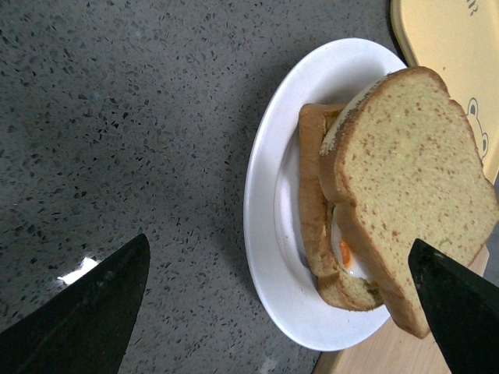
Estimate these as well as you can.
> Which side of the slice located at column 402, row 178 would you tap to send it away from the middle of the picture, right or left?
Left.
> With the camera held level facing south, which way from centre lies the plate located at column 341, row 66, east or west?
West.
